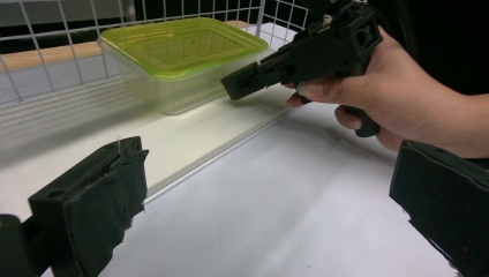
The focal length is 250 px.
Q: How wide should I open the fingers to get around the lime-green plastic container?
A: About 13.6 centimetres, judging by the image.
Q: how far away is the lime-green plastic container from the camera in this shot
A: Estimated at 30.2 centimetres.
